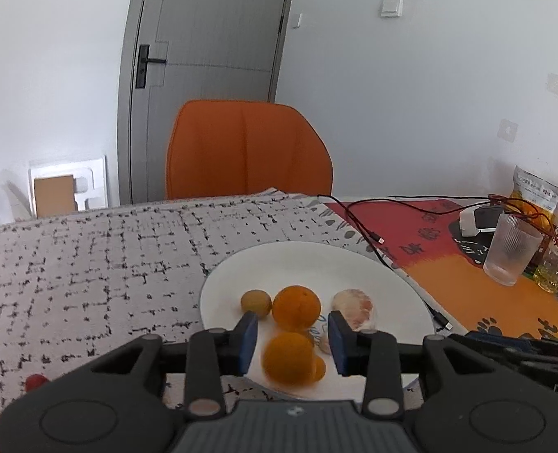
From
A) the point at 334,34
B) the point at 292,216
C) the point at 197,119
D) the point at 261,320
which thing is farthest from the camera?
the point at 334,34

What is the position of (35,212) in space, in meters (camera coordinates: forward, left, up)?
(1.263, 1.327, 0.098)

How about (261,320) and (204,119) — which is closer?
(261,320)

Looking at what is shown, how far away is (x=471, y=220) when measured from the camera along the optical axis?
53.7 cm

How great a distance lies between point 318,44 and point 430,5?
0.67m

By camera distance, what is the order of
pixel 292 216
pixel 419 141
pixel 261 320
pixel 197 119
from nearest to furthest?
1. pixel 261 320
2. pixel 292 216
3. pixel 197 119
4. pixel 419 141

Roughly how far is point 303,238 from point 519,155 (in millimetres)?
642

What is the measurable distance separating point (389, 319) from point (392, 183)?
85.3 centimetres

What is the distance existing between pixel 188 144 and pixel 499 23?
36.08 inches

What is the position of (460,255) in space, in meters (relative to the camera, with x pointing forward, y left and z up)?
(0.475, -0.323, -0.047)

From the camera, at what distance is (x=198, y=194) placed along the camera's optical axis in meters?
0.69

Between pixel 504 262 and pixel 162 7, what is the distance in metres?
1.74

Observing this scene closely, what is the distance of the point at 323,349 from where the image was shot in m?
0.24

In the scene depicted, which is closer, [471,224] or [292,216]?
[292,216]

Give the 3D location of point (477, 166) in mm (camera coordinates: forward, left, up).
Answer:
(721, -557, 181)

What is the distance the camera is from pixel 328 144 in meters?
1.34

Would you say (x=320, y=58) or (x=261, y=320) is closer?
(x=261, y=320)

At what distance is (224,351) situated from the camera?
9.2 cm

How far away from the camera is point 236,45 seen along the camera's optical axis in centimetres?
148.2

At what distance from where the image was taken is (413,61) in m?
0.86

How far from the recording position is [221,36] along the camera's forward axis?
55.96 inches

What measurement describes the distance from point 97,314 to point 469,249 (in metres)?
0.60

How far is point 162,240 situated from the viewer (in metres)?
0.38
